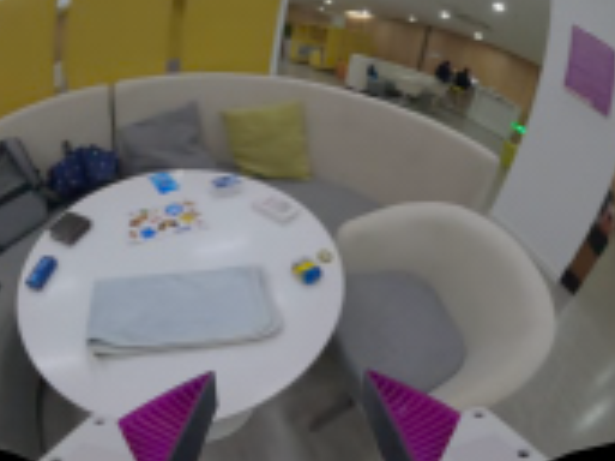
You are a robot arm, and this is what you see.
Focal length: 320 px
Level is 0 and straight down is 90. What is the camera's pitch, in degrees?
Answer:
36°.
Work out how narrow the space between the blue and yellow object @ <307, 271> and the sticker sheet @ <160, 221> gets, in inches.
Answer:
10.3 in.
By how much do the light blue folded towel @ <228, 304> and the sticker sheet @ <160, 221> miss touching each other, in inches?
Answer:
5.3 in.
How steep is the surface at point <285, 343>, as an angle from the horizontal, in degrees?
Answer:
0°.
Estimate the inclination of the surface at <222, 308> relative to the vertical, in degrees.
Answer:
89°.
